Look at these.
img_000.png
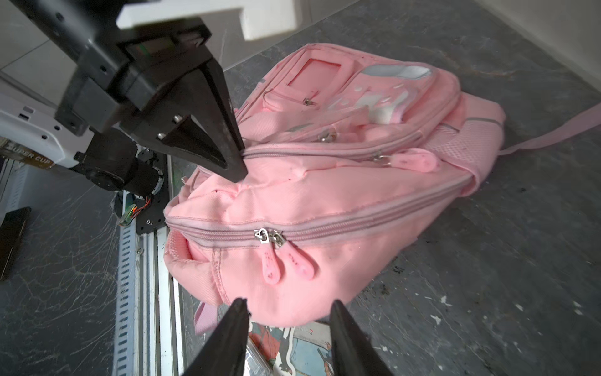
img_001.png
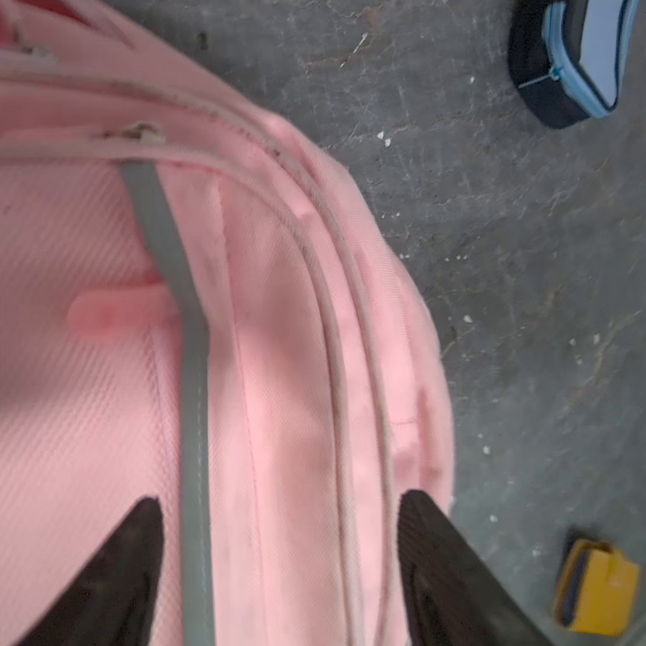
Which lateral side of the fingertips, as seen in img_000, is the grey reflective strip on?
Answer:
right
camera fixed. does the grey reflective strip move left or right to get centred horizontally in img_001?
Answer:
right
